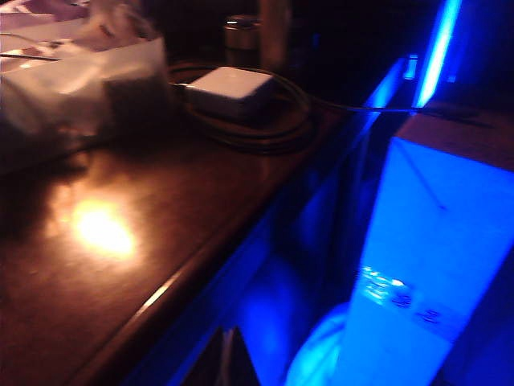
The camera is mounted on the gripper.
Query: What is the depth value of the power adapter at <230, 89>? In inches, please. Answer in a sentence.
Result: I'd say 16.0 inches.
Query: What is the depth value of the box at <73, 80>? In inches, please. Answer in a sentence.
Result: The camera is 13.0 inches from the box at <73, 80>.
Query: Should the TCP slide left or right to align with the box at <73, 80>? Answer in a sentence.
Result: It's left for the box at <73, 80>.
